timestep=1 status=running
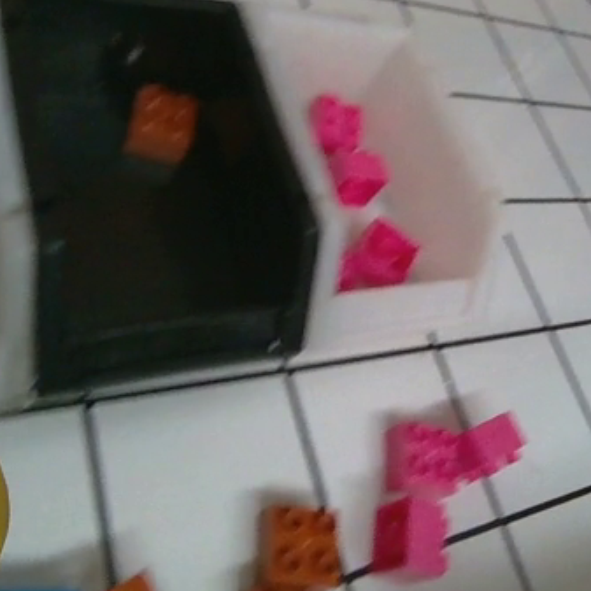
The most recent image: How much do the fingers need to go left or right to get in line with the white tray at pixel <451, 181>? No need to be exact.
For the white tray at pixel <451, 181>: 6 centimeters right.

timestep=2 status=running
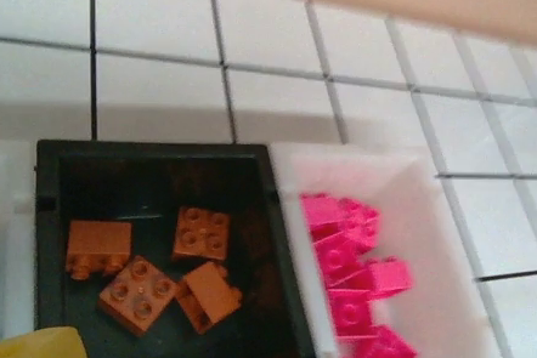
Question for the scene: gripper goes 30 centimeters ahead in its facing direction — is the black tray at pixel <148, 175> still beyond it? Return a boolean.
False

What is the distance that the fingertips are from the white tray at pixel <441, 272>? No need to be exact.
That's about 24 centimeters.

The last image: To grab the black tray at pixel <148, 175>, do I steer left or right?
That's left.

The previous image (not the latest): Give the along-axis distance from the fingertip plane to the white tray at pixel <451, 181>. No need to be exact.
30 centimeters.

